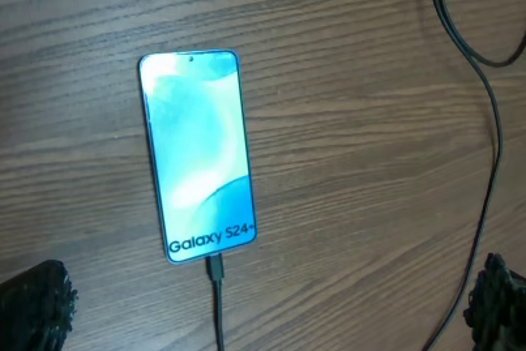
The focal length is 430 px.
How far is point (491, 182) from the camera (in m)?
0.50
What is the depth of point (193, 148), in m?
0.32
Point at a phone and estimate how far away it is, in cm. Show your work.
Pixel: (189, 81)
Opposite edges: (186, 53), (209, 254)
Apparent span = √((209 - 186)² + (254 - 53)²) = 202 px
True span ≈ 15.6 cm
Distance = focal length · true span / apparent span = 430 · 15.6 / 202 = 33.2 cm
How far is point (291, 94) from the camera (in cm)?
36.7
